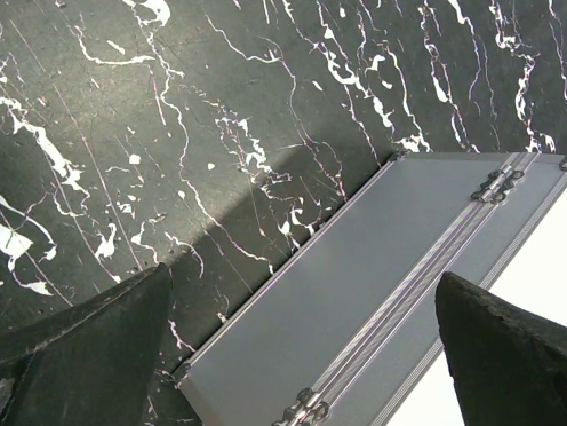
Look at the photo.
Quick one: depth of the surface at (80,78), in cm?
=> The surface at (80,78) sits about 26 cm away.
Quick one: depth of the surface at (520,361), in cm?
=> The surface at (520,361) sits about 9 cm away.
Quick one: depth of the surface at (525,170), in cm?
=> The surface at (525,170) sits about 27 cm away.
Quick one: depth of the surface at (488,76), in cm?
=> The surface at (488,76) sits about 43 cm away.
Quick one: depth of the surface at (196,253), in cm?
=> The surface at (196,253) sits about 30 cm away.
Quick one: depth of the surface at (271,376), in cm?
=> The surface at (271,376) sits about 26 cm away.
